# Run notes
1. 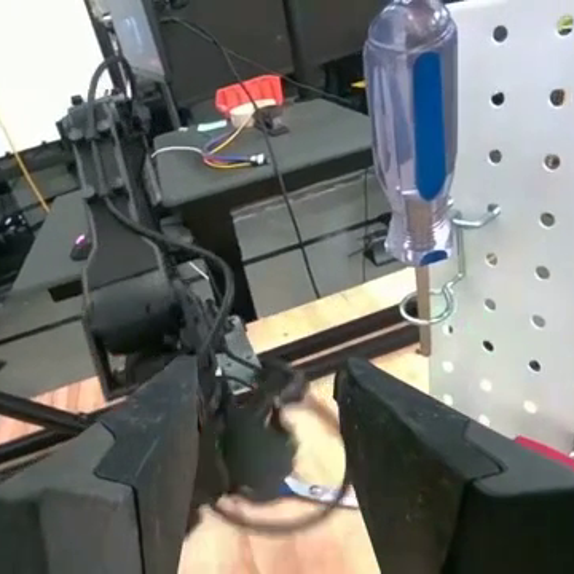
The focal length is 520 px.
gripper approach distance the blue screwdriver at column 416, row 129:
7.9 centimeters
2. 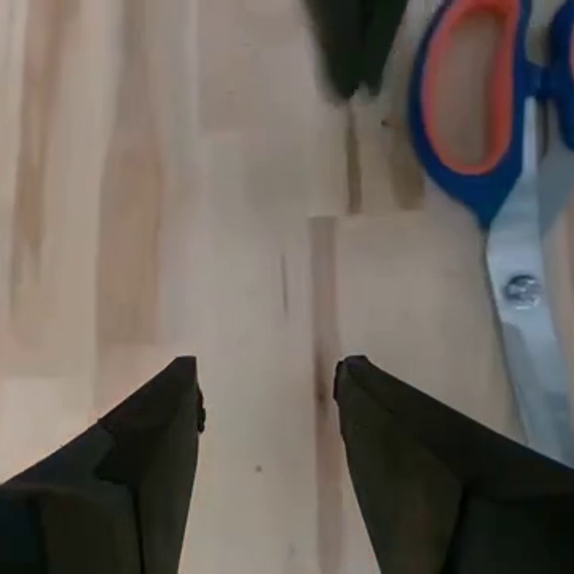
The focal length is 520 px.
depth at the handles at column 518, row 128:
17.9 centimeters
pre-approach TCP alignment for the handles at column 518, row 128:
9.2 centimeters right, then 4.5 centimeters up
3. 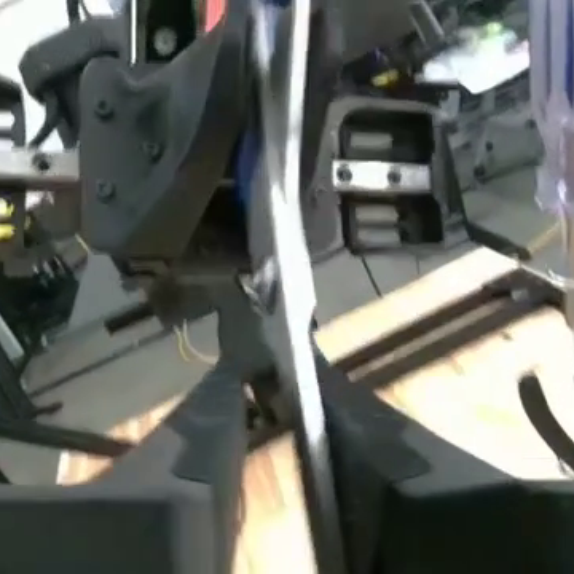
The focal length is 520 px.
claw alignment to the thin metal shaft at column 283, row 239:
0.0 centimeters right, then 3.1 centimeters up
